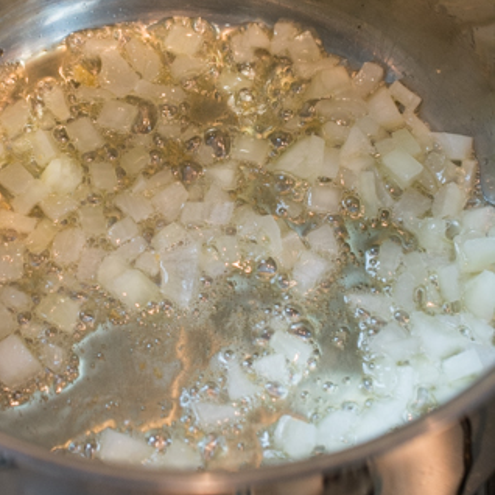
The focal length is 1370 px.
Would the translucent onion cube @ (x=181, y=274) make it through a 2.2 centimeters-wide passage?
Yes.
